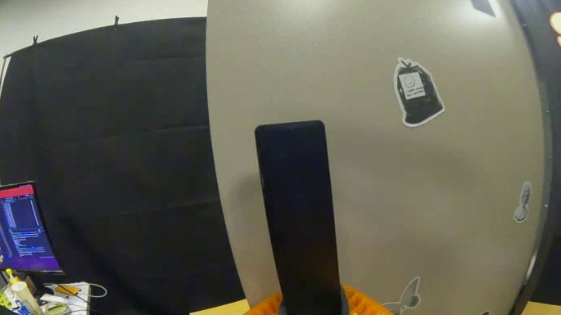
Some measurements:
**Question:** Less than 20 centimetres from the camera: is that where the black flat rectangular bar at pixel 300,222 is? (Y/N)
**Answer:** Y

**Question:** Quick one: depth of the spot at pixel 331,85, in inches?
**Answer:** The spot at pixel 331,85 sits about 6.2 inches away.

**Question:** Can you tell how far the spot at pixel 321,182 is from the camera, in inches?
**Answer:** Roughly 4.7 inches.

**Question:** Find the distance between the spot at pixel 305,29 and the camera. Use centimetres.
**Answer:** Its depth is about 15.2 centimetres.

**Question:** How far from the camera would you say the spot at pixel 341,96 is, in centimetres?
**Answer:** Maybe 15.8 centimetres.

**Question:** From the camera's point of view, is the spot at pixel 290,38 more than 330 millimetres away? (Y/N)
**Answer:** N

